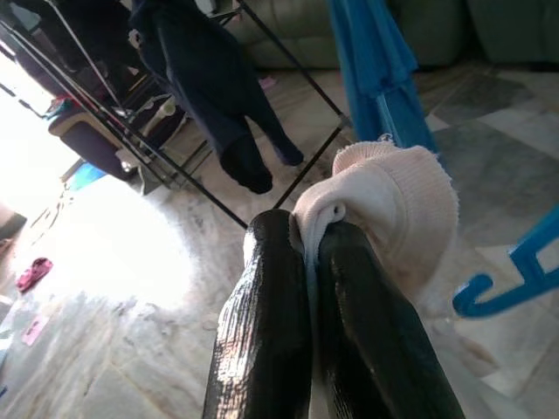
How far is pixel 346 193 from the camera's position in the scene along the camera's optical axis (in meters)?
0.085

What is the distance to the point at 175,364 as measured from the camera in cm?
102.3

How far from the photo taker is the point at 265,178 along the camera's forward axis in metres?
0.654

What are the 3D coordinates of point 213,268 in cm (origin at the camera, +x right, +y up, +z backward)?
(-23.4, -20.3, -120.0)

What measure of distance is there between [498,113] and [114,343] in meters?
1.428

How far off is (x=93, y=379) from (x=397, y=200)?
1.367 meters

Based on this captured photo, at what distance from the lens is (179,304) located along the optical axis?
1172 mm

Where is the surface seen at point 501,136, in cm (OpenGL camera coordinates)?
(60.0, 19.8, -95.1)

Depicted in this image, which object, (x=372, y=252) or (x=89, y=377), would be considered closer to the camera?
(x=372, y=252)

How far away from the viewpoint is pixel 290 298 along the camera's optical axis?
0.061m

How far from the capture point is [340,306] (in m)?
0.061

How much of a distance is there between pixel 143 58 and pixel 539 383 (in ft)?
2.930

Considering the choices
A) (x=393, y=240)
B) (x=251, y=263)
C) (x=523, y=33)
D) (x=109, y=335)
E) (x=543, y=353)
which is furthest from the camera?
(x=109, y=335)

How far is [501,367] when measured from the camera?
67.0 centimetres

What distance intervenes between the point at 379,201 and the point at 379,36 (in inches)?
27.52

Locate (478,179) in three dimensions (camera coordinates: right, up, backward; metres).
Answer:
(0.512, 0.078, -0.912)

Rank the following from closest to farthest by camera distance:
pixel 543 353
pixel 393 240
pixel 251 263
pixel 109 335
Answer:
pixel 251 263, pixel 393 240, pixel 543 353, pixel 109 335

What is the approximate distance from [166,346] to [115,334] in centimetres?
27.9

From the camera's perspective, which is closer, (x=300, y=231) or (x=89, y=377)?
(x=300, y=231)

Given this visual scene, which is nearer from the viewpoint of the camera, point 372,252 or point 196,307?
point 372,252

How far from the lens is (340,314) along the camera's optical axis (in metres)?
0.061

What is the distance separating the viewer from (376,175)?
92mm

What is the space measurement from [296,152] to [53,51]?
0.853 meters
